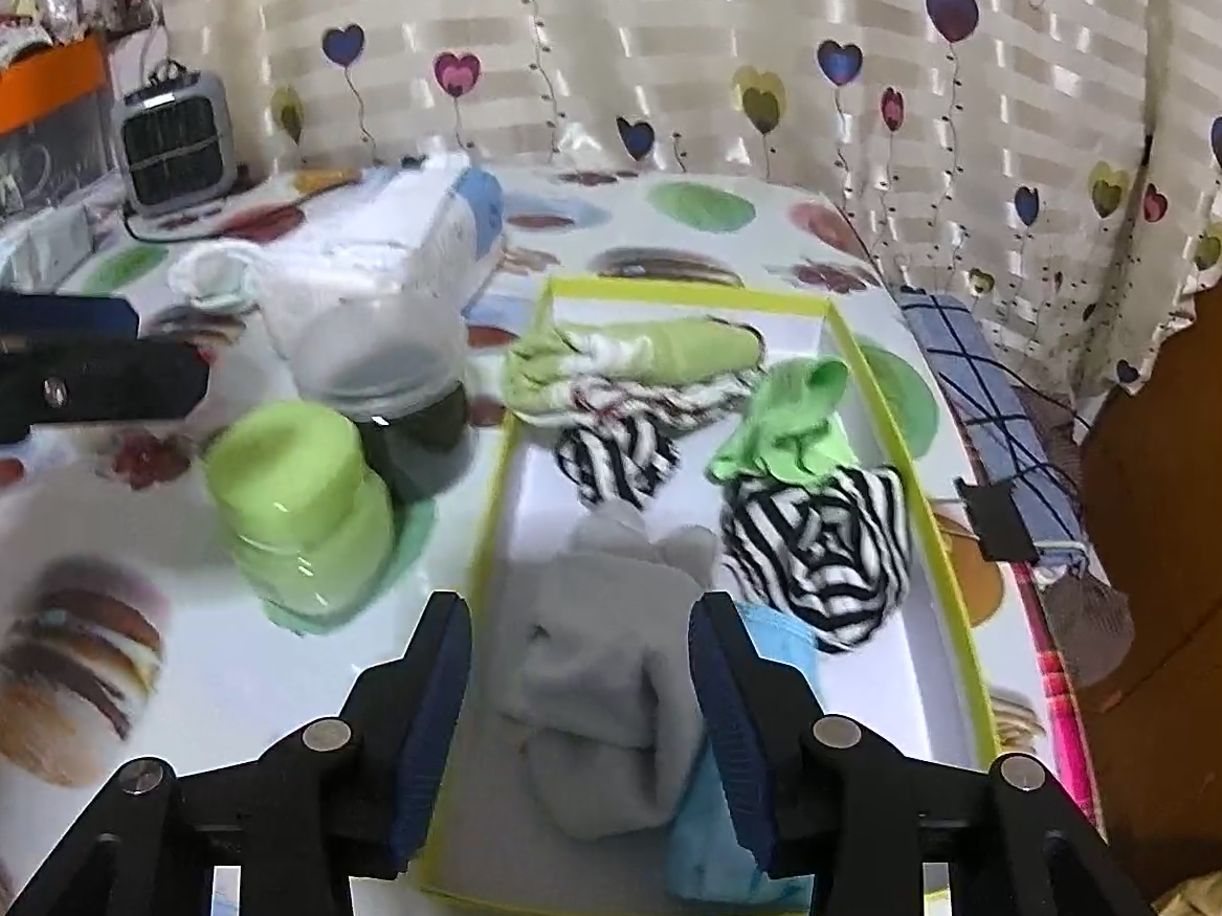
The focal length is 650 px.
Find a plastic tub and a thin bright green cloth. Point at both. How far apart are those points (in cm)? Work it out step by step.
Plastic tub: pixel (389, 363), depth ≈ 22.1 cm
Thin bright green cloth: pixel (790, 439), depth ≈ 21.5 cm
Gap across the image ≈ 14.3 cm
Depth gap = 22.1 − 21.5 = 0.6 cm
Total distance = √(gap across the image² + depth gap²) = √(14.3² + 0.6²) = 14.3 cm
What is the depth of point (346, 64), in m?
0.54
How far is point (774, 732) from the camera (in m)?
0.08
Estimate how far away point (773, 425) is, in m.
0.22
